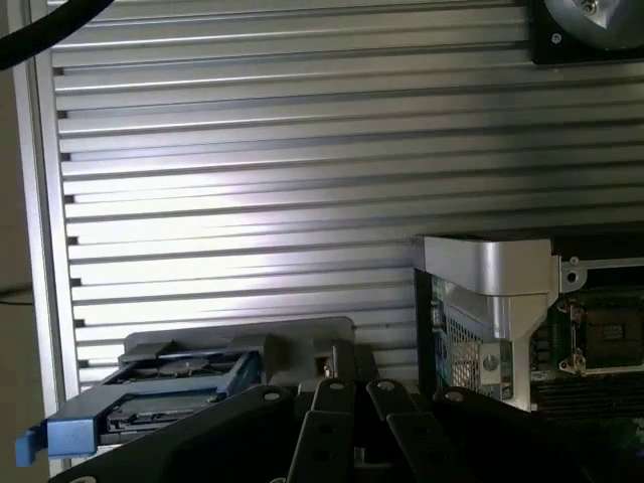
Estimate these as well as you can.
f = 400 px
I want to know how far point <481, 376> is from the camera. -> About 9.0 inches from the camera.
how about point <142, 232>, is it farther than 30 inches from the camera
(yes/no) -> No
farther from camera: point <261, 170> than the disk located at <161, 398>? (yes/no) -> Yes
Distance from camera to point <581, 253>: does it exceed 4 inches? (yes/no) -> Yes
